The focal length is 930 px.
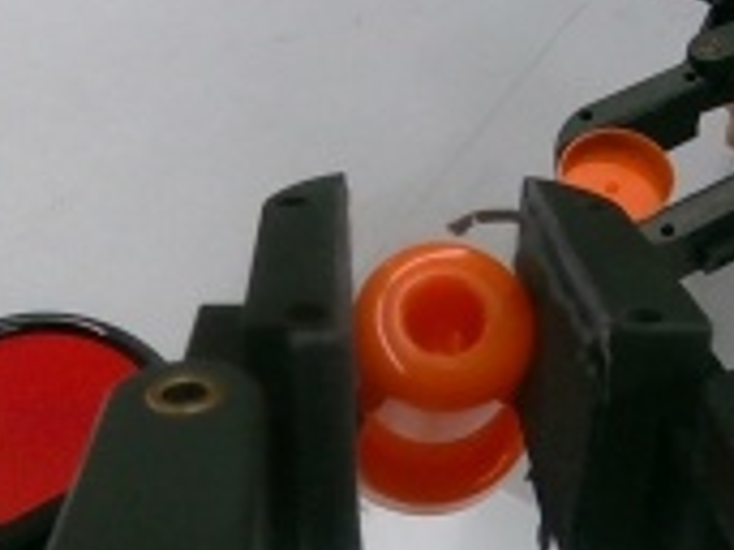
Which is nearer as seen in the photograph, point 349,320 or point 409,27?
point 349,320

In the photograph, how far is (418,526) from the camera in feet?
0.758

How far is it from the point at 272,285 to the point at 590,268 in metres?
0.030

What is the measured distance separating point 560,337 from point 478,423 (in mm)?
17

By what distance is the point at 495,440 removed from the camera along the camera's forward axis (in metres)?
0.103

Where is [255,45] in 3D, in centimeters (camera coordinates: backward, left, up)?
(-36.6, 4.3, 8.8)

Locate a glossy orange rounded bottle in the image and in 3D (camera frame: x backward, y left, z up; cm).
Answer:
(439, 367), at (-9.7, -0.8, -1.0)

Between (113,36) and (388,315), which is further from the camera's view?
(113,36)

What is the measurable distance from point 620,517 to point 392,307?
0.105ft

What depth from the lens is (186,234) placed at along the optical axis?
28.5cm

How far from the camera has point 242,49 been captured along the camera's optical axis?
14.26 inches

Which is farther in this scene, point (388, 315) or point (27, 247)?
point (27, 247)

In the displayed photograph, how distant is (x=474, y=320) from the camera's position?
3.98 inches

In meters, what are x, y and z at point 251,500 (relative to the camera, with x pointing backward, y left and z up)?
(-0.063, 0.008, -0.016)

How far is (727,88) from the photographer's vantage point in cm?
23.4

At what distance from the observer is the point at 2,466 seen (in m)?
0.203

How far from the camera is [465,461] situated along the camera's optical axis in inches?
4.04

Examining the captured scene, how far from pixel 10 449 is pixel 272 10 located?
0.236 meters
